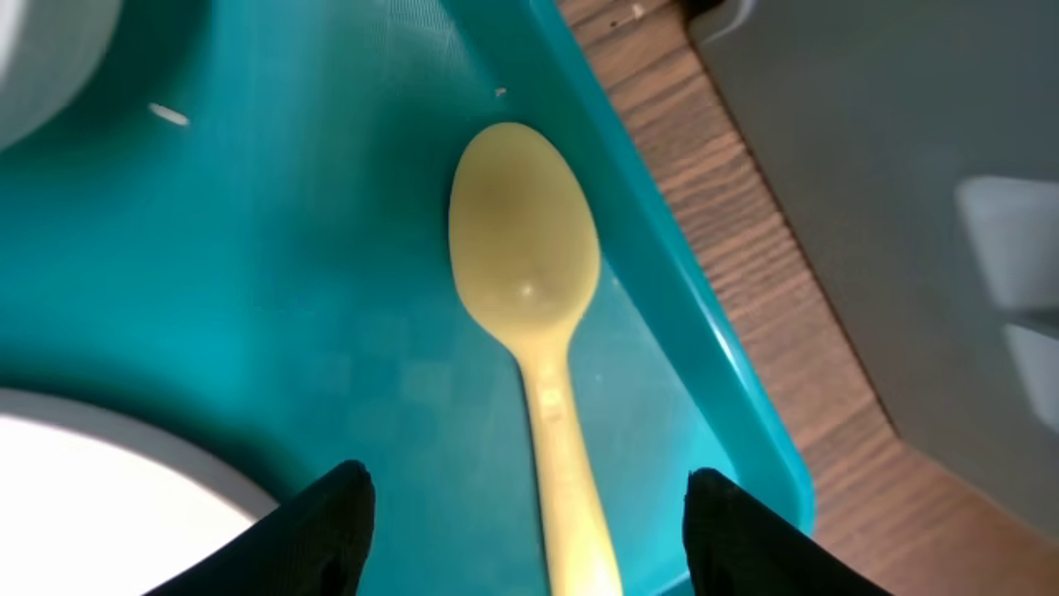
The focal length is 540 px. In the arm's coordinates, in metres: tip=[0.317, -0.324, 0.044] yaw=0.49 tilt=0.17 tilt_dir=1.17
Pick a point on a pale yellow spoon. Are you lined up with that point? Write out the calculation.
Pale yellow spoon: pixel (523, 242)
Spot straight below the gripper: (503, 367)
Offset right in the picture ≈ 0.003 m
Offset up in the picture ≈ 0.036 m
Picture right, in the arm's axes = (cos(yaw), sin(yaw)) = (cos(0.49), sin(0.49)) = (0.882, 0.471)
Picture up, in the arm's axes = (-sin(yaw), cos(yaw)) = (-0.471, 0.882)
Move = offset right · picture right + offset up · picture up = 0.003 · (0.882, 0.471) + 0.036 · (-0.471, 0.882) = (-0.014, 0.033) m
New position = tip + move = (0.317, -0.324) + (-0.014, 0.033) = (0.303, -0.291) m
Distance to move = √((-0.014)² + 0.033²) = 0.036 m
Lined up (within 0.02 m)? 0.036 ≥ 0.02, so no
